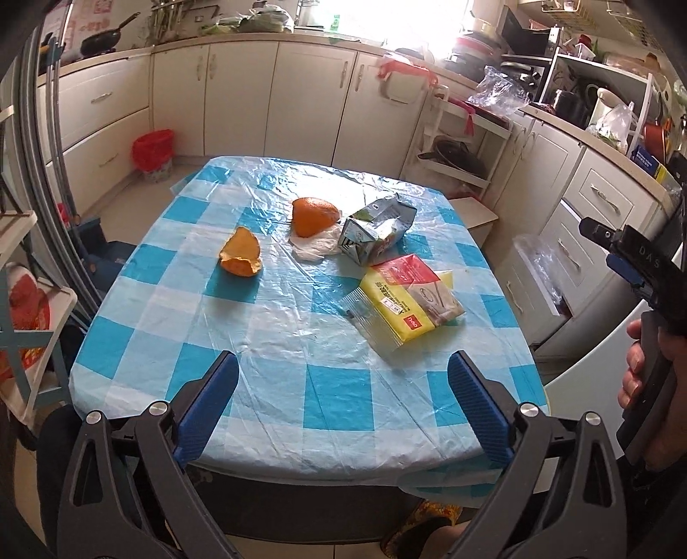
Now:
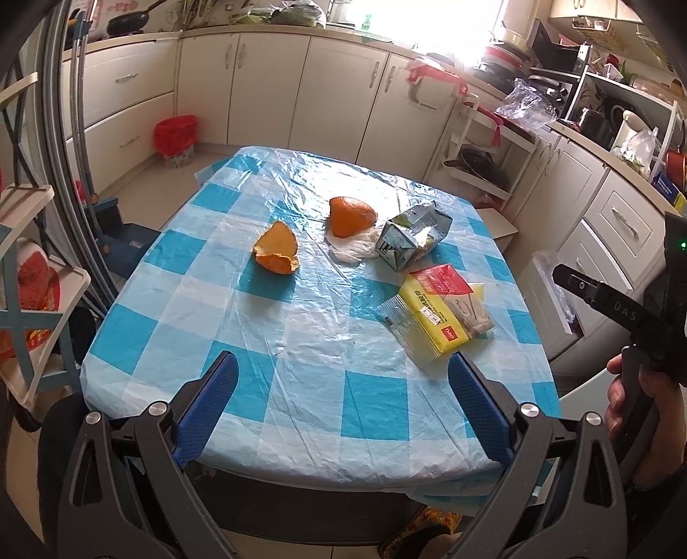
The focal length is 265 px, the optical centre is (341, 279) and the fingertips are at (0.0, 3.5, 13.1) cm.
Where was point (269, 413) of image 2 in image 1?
[234, 407]
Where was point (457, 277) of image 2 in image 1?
[422, 267]
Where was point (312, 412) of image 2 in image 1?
[275, 405]
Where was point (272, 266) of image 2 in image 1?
[235, 269]
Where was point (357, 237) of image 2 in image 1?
[320, 235]
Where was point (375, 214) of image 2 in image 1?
[337, 211]
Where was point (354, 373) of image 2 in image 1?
[316, 367]
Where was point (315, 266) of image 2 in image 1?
[278, 267]
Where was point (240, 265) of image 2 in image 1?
[208, 271]
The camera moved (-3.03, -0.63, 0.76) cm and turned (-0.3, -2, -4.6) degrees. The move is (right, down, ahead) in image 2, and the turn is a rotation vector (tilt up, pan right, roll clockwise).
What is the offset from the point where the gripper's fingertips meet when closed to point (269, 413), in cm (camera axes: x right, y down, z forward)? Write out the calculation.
Match in image 1: (234, 407)
Lens distortion: too large to triangulate
Estimated depth ≈ 16.8 cm
Right of the camera ≈ -5.2 cm
Down from the camera ≈ 9.6 cm
Offset = (right, down, depth) - fingertips = (-5.2, 9.6, 16.8) - (0.0, 3.5, 13.1) = (-5.2, 6.1, 3.7) cm
Between the fingers? no
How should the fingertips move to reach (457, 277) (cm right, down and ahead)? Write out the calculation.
Match in image 1: (422, 267)
Lens distortion: too large to triangulate
Estimated depth ≈ 30.3 cm
Right of the camera ≈ 14.2 cm
Down from the camera ≈ -0.2 cm
Offset = (right, down, depth) - fingertips = (14.2, -0.2, 30.3) - (0.0, 3.5, 13.1) = (14.2, -3.7, 17.2) cm
Between the fingers? no
